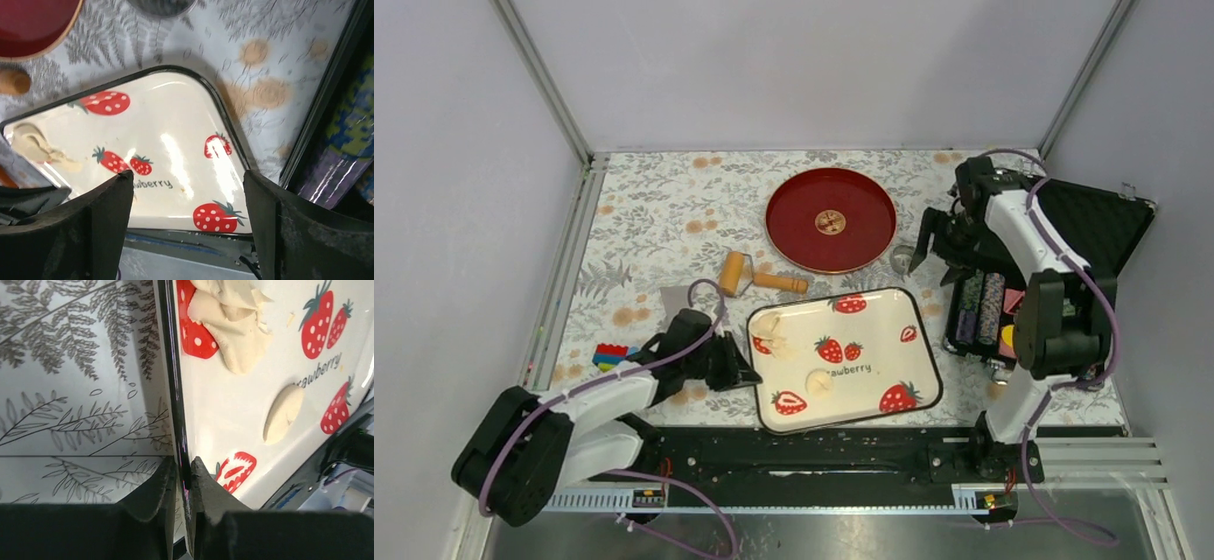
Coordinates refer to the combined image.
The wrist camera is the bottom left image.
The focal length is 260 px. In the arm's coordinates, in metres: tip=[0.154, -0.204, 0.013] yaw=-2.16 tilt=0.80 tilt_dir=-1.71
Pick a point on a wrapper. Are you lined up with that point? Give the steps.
Wrapper: pixel (282, 412)
Spot straight below the gripper: (177, 457)
Error right in the image ~ 0.106 m
Error up in the image ~ -0.006 m, after correcting for the viewing angle (in raw pixels, the point is above the landing spot)
Image right, in the arm's axes = (cos(yaw), sin(yaw)) = (cos(-2.16), sin(-2.16)) = (-0.556, -0.831)
Image up, in the arm's axes = (-sin(yaw), cos(yaw)) = (0.831, -0.556)
Move = error right * image right + error up * image up = 0.106 * (-0.556, -0.831) + (-0.006) * (0.831, -0.556) = (-0.064, -0.085) m
Target = tip + move = (0.154, -0.204) + (-0.064, -0.085) = (0.090, -0.289) m
Distance to move = sqrt((-0.064)**2 + (-0.085)**2) = 0.106 m
Lined up (within 0.02 m)? 0.106 >= 0.02, so no
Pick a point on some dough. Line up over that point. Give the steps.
Dough: pixel (234, 325)
Spot straight below the gripper: (177, 457)
Error right in the image ~ 0.033 m
Error up in the image ~ 0.069 m
Image right, in the arm's axes = (cos(yaw), sin(yaw)) = (cos(-2.16), sin(-2.16)) = (-0.556, -0.831)
Image up, in the arm's axes = (-sin(yaw), cos(yaw)) = (0.831, -0.556)
Move = error right * image right + error up * image up = 0.033 * (-0.556, -0.831) + 0.069 * (0.831, -0.556) = (0.039, -0.066) m
Target = tip + move = (0.154, -0.204) + (0.039, -0.066) = (0.193, -0.270) m
Distance to move = sqrt(0.039**2 + (-0.066)**2) = 0.077 m
Lined up to begin with (within 0.02 m)? 0.077 >= 0.02, so no
